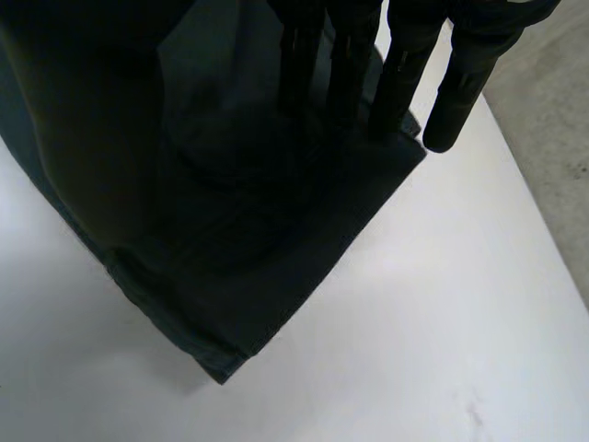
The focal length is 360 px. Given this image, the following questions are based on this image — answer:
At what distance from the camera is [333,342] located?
24.2cm

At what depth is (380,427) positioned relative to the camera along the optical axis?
0.778ft

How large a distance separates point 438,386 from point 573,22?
0.580 m

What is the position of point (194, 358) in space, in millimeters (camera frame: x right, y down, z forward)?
(-49, 72, 184)

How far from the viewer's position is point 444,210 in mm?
392

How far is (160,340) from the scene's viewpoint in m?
0.181

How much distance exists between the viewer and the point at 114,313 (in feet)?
0.568

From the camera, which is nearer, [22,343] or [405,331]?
[22,343]

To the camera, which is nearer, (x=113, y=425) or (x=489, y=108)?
(x=113, y=425)

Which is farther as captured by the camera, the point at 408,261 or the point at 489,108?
the point at 489,108

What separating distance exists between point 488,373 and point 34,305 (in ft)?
1.165

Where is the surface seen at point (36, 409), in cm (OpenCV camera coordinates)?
(-10.3, 7.7, 14.5)

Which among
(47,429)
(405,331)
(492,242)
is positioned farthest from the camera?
(492,242)

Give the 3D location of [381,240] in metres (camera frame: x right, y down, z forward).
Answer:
(0.077, 0.019, 0.310)

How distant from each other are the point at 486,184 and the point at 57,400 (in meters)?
0.510

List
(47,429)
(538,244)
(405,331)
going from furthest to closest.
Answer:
1. (538,244)
2. (405,331)
3. (47,429)

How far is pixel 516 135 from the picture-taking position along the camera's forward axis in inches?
23.80

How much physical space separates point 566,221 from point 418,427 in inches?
18.77

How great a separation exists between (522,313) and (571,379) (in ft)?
0.340

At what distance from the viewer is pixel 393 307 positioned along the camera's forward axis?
288mm

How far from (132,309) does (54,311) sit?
3.3 centimetres

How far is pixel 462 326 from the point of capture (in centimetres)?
33.3

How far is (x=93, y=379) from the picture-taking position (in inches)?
6.24
